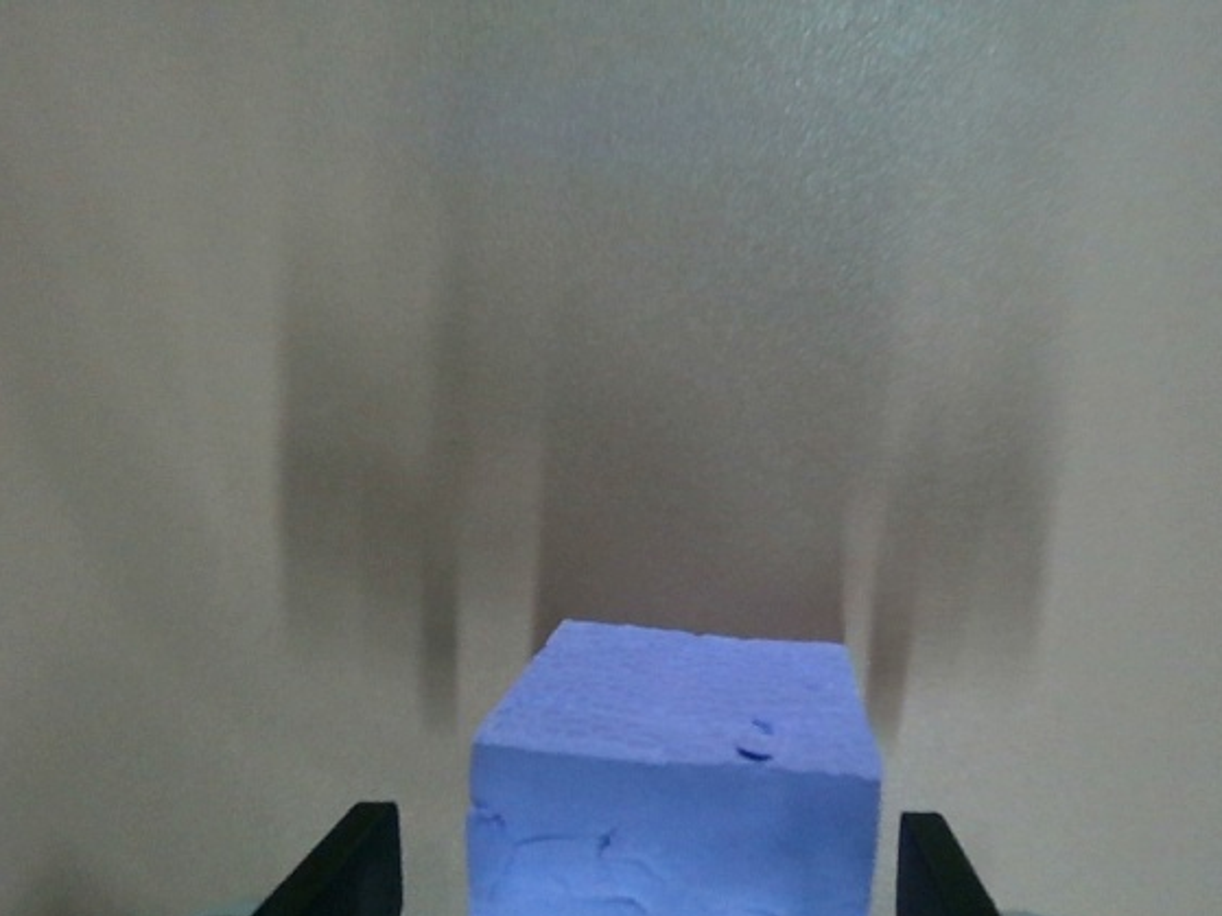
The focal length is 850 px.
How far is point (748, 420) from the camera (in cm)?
16.9
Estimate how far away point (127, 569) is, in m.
0.181
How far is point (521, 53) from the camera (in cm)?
16.0
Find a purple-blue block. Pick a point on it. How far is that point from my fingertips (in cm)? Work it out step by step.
Where the fingertips would meet: at (651, 854), depth ≈ 16.4 cm
Purple-blue block: at (676, 785), depth ≈ 11.9 cm
Ahead = object depth - fingertip depth = 11.9 - 16.4 = -4.5 cm
Right of the fingertips ≈ 0.6 cm
Down from the fingertips ≈ -2.7 cm
Straight-line distance = √(ahead² + right² + down²) = √((-4.5)² + 0.6² + (-2.7)²) = 5.3 cm
